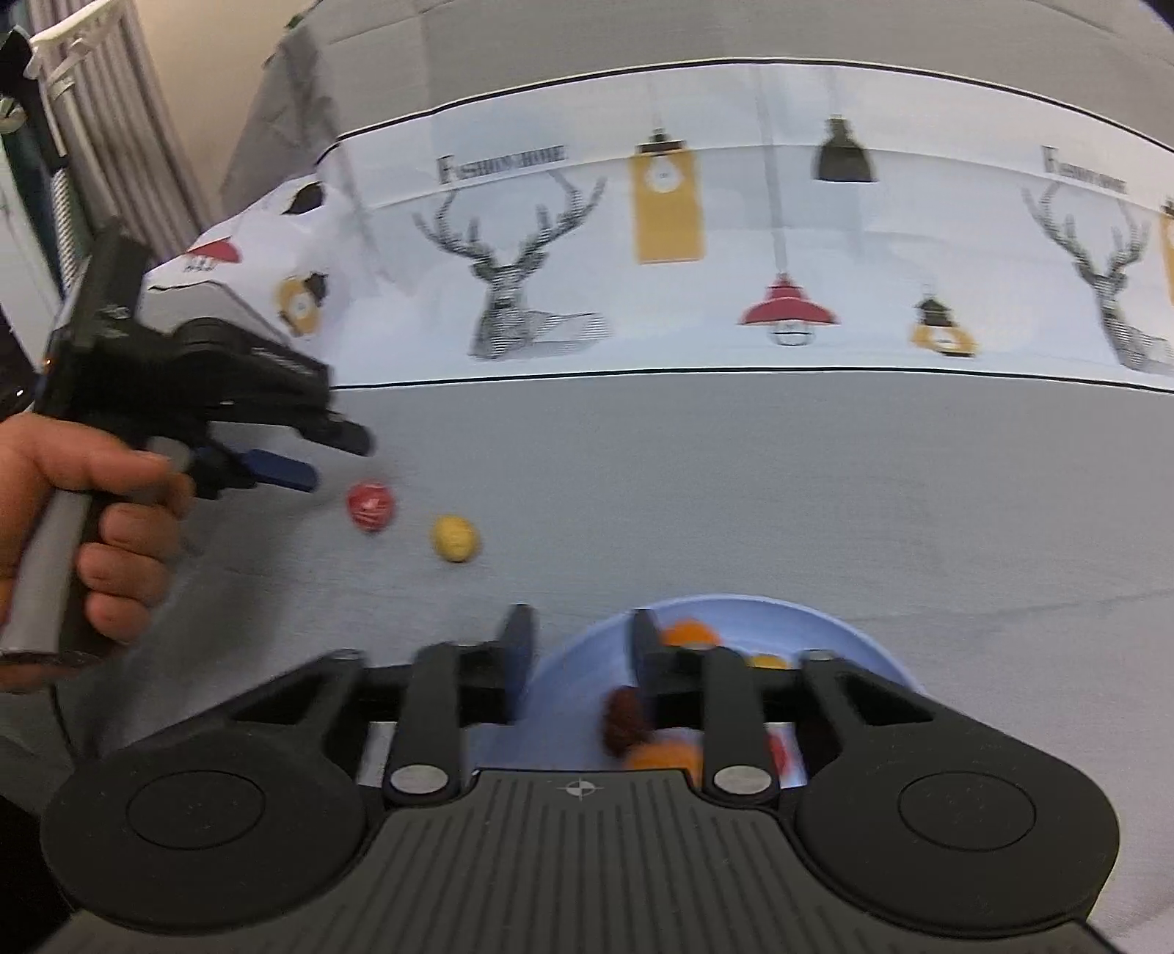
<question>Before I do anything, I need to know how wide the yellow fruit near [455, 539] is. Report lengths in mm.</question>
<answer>29 mm</answer>
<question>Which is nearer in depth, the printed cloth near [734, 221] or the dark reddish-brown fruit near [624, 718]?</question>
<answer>the dark reddish-brown fruit</answer>
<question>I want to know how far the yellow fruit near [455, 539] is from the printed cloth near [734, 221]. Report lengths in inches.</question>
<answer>14.0 in</answer>
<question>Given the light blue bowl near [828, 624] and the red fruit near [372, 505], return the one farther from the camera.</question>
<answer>the red fruit</answer>
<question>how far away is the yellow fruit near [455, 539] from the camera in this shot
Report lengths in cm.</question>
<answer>31.0 cm</answer>
